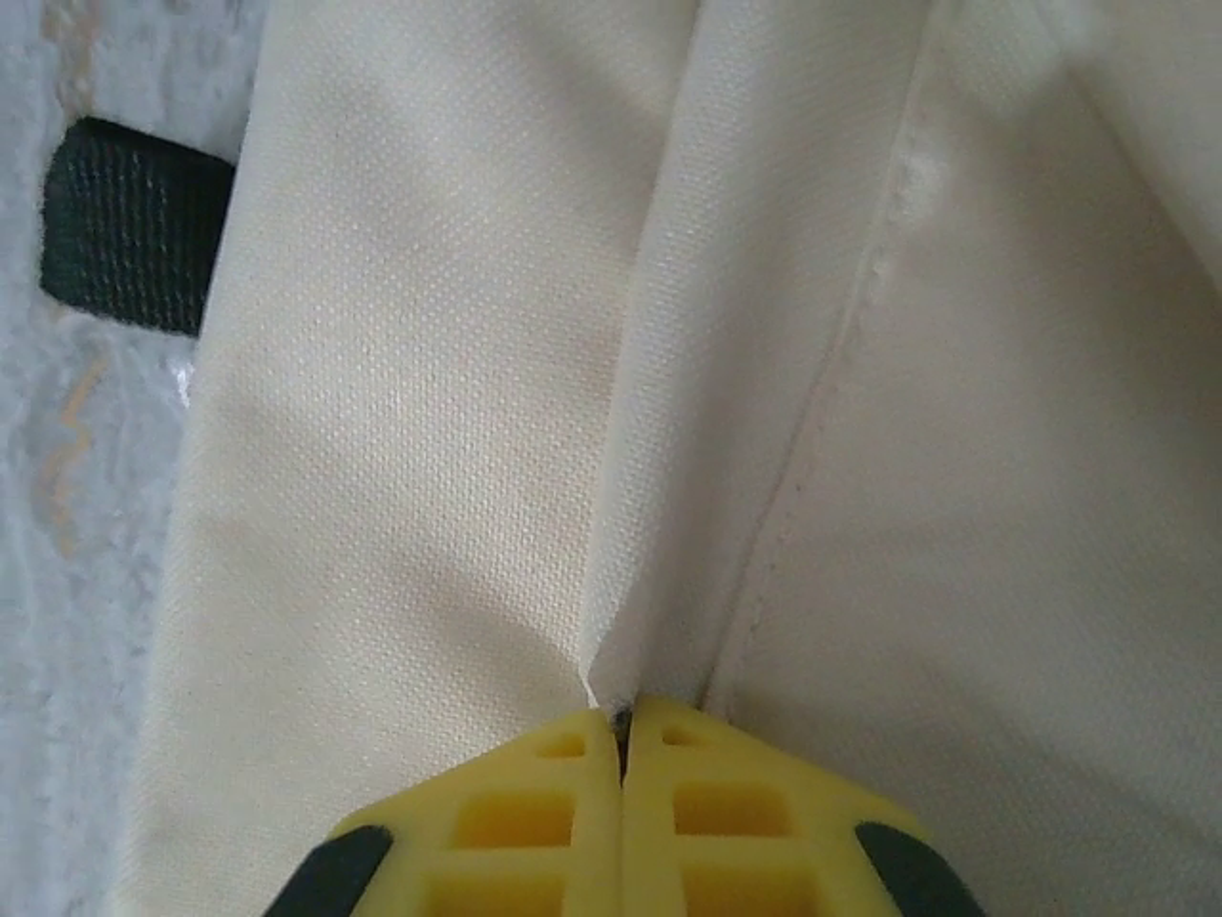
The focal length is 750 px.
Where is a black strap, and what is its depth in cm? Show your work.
Pixel: (134, 201)
Edges: (108, 316), (149, 135)
Span in the image = sqrt((149 - 108)^2 + (316 - 135)^2) = 186 px
Actual span: about 2.9 cm
Distance from the camera = focal length * actual span / span in the image = 750 * 2.9 / 186 = 11.7 cm
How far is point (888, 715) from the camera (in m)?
0.10
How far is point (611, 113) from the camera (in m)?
0.10
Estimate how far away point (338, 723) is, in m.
0.11
